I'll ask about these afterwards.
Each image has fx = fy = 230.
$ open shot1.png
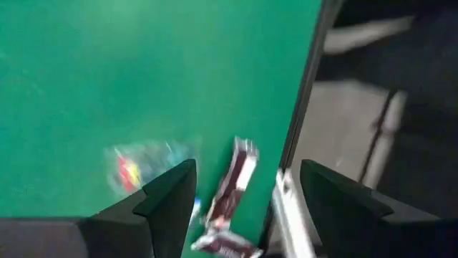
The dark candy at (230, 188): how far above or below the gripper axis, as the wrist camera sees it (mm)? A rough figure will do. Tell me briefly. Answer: 77 millimetres down in the tool frame.
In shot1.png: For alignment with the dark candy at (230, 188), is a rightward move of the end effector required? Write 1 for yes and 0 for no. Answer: 0
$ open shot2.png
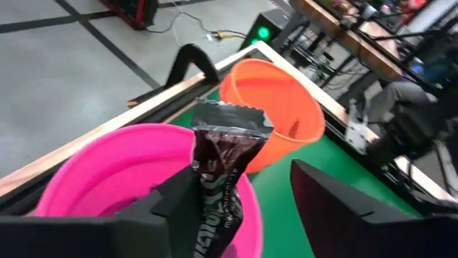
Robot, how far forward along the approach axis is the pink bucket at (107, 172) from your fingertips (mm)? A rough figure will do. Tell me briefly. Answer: About 74 millimetres.
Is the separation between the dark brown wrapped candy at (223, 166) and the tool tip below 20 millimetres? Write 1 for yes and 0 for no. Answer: 0
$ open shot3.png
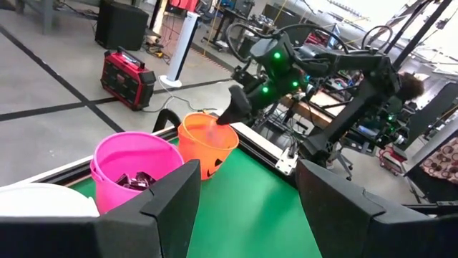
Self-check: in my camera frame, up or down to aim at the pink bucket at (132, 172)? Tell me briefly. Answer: Direction: down.
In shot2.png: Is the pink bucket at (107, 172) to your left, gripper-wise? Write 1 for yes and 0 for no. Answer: 1
